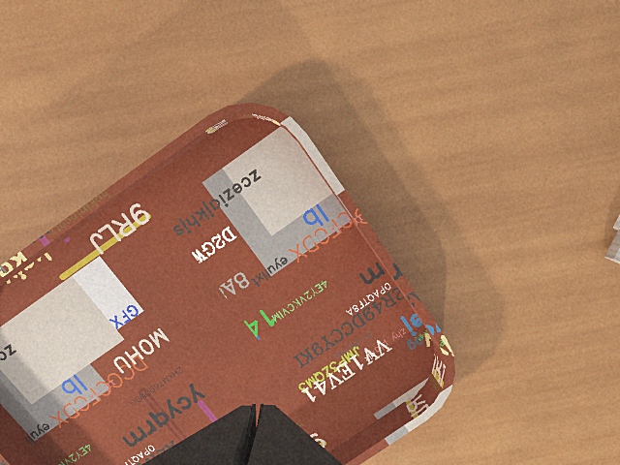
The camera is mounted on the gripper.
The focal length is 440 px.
Can you tell how far the surface at (296, 362) is from the camera? [cm] Digits only.
23.0
What distance separates the tray at (213, 308) from the camera? [cm] Digits only.
22.3
Depth of the surface at (147, 325) from the viewer? [cm] Digits only.
22.2
What's the depth of the surface at (100, 257) in this frame? [cm] Digits only.
21.6
